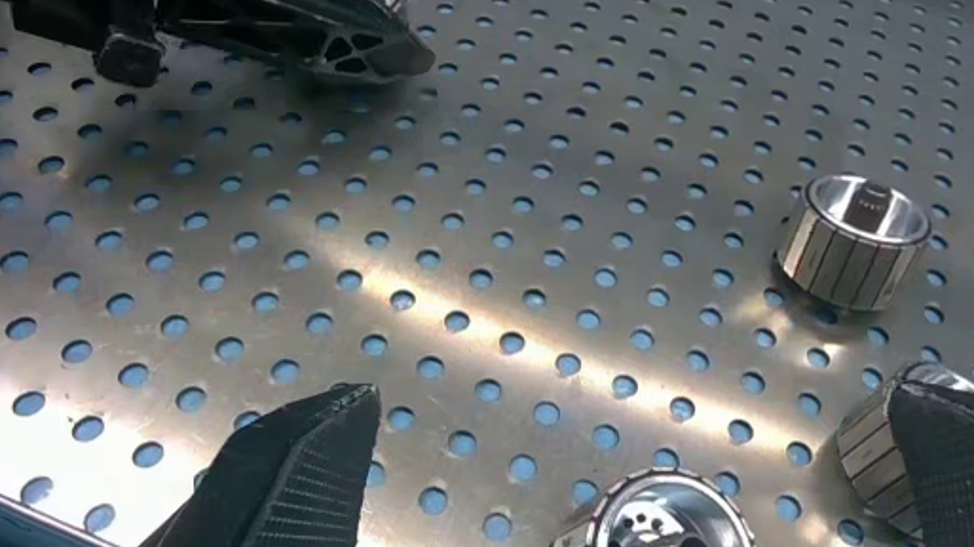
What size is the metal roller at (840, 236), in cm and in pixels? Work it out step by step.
Real span ≈ 3.3 cm
Endpoints: (794, 217), (911, 267)
Apparent span = √((911 − 794)² + (267 − 217)²) = 127 px
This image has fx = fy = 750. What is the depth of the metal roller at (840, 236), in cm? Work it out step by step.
Depth = focal length × real span ÷ apparent span = 750 × 3.3 ÷ 127 = 19.5 cm
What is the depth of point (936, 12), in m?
0.333
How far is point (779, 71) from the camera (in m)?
0.286
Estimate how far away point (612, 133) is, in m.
0.248
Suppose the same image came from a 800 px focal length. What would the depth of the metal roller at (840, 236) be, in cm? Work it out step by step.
Depth = focal length × real span ÷ apparent span = 800 × 3.3 ÷ 127 = 20.8 cm
